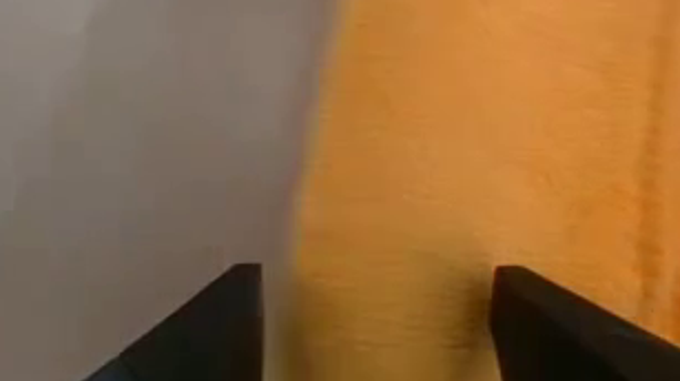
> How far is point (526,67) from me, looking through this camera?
About 5 in.
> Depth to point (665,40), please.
About 5 in.
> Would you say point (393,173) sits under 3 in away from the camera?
No.
